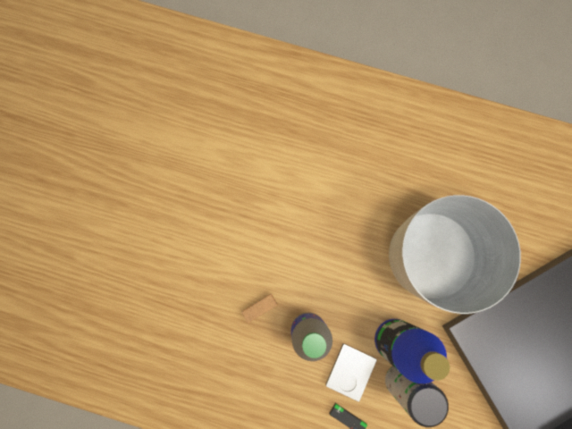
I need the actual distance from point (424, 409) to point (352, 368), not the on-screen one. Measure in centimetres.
approximately 14.3 centimeters
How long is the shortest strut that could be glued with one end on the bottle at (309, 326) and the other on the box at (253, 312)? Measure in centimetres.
approximately 3.6 centimeters
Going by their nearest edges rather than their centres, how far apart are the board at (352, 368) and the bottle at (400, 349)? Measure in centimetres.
approximately 1.0 centimeters
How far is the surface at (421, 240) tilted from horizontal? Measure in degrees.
approximately 0°
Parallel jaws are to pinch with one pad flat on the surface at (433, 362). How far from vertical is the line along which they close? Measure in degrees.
approximately 0°
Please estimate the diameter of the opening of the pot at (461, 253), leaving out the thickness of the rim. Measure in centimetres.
approximately 15.6 centimeters
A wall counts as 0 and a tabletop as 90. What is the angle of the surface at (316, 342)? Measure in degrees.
approximately 90°
